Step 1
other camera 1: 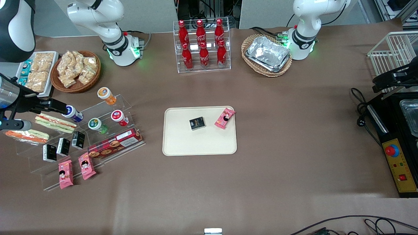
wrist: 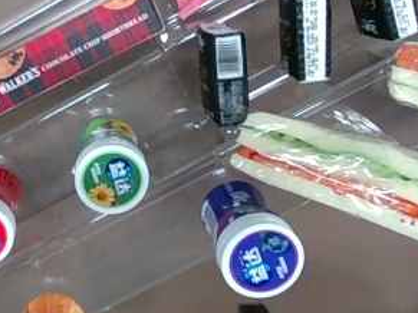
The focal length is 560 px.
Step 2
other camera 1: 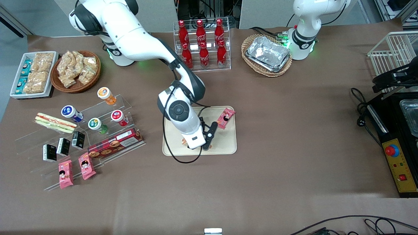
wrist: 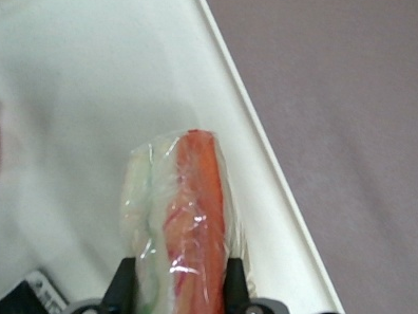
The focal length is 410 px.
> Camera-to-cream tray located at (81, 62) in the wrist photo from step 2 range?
approx. 238 millimeters
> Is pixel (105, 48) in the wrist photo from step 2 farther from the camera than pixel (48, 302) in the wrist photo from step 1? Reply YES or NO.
NO
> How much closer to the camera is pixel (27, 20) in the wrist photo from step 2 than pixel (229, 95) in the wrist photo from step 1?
188 millimeters
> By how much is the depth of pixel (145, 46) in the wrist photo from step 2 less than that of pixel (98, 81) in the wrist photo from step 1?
289 millimeters
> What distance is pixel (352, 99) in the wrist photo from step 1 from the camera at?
approx. 442 millimeters
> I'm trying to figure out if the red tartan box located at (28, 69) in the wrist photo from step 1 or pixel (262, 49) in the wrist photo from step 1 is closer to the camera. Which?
the red tartan box located at (28, 69) in the wrist photo from step 1
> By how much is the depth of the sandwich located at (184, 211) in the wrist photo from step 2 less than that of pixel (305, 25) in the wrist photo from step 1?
257 millimeters
